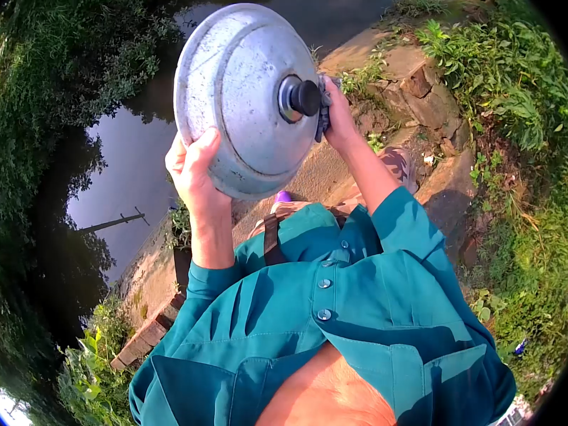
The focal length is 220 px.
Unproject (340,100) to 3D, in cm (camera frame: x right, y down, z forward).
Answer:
(9.2, -17.5, 30.2)

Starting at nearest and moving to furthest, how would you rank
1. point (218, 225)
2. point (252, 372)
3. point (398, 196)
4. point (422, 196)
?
point (252, 372), point (218, 225), point (398, 196), point (422, 196)

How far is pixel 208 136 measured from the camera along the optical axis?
175 mm

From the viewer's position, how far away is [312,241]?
33.3 centimetres

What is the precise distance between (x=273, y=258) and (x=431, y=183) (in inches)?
36.80

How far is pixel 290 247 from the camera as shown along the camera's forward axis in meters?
0.34

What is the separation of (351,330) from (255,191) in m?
0.19

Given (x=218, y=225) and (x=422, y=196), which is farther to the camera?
(x=422, y=196)

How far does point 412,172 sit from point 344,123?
0.39 meters

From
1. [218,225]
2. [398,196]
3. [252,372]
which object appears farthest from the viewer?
[398,196]

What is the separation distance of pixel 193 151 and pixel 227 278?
190mm

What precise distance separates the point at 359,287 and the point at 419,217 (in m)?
0.15

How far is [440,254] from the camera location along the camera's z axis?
236mm

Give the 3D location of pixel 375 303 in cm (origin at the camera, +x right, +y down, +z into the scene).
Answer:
(9.2, 8.9, 19.0)

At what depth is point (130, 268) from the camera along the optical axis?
5.046 feet

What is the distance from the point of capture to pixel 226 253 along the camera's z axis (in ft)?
0.93

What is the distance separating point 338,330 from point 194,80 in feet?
0.83

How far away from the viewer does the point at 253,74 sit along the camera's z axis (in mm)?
178

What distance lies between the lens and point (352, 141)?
0.31 m

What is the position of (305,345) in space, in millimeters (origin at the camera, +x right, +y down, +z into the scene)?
(20, 112, 161)

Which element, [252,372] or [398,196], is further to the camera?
[398,196]

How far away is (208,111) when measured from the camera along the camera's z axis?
0.17 metres
